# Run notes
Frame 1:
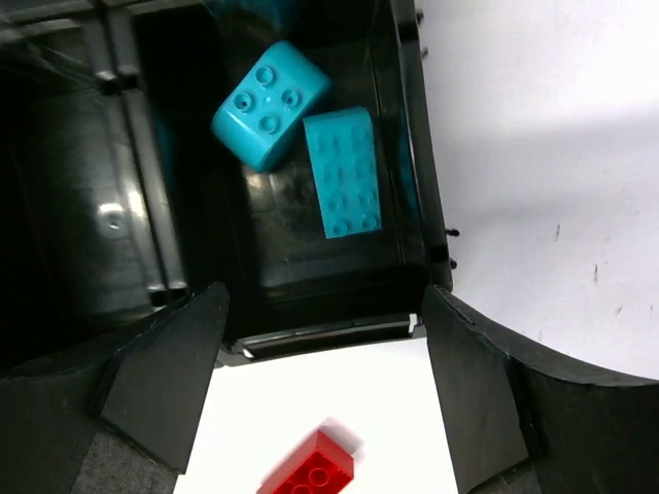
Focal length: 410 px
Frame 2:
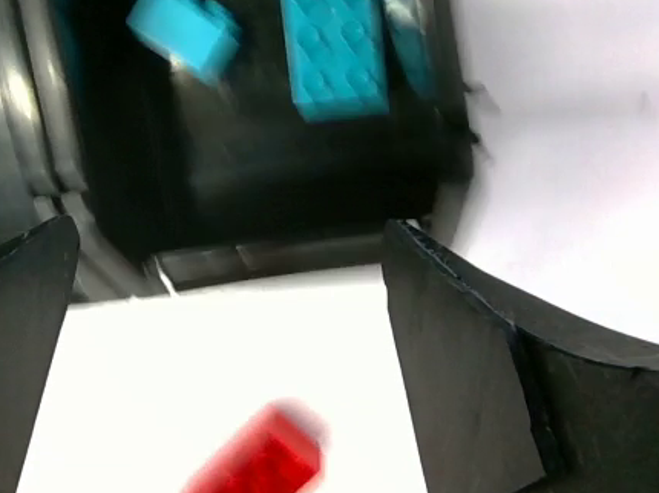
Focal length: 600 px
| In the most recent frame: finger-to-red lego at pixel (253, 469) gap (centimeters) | 15.4 |
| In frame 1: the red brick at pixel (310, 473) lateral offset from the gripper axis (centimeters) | left 1.2 |
